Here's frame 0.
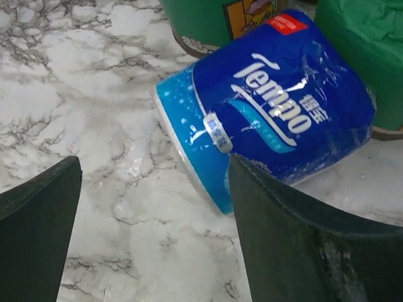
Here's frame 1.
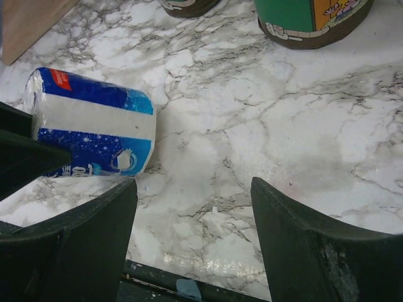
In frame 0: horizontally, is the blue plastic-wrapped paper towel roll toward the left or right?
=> right
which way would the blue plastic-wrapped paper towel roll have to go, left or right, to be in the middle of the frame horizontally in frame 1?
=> right
